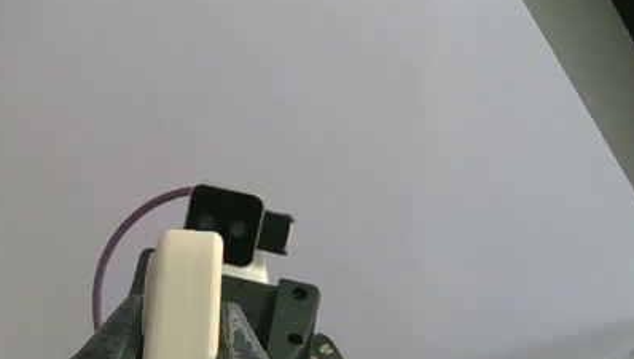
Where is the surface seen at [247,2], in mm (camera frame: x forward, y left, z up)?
(809, 84, 208)

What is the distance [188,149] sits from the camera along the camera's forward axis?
0.798 meters

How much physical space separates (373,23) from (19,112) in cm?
43.1

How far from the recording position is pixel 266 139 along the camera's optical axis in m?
0.819

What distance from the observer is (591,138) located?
912 mm

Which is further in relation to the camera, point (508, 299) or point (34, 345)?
point (508, 299)

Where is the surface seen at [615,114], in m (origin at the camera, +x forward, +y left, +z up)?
(2.825, -1.133, 0.249)

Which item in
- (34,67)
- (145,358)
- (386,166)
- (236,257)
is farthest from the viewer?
(386,166)

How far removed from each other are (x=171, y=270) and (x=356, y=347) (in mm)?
756

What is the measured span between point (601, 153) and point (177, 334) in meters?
0.888

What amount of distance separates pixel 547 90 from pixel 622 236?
0.212 m

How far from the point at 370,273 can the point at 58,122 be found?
41.6cm

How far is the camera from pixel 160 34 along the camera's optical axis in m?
0.787

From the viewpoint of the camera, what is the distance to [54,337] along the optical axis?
0.768 m

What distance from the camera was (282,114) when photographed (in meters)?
0.822

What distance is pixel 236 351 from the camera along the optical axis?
0.353ft

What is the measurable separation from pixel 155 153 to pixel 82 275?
16.7cm

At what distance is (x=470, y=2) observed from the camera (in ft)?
2.858

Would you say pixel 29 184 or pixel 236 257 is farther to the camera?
pixel 29 184

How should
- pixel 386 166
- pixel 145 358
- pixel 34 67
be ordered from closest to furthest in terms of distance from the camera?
pixel 145 358
pixel 34 67
pixel 386 166

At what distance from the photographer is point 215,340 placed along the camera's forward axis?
11.4 cm

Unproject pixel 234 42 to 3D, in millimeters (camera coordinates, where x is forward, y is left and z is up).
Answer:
(807, 99, 161)

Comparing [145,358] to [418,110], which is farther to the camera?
[418,110]
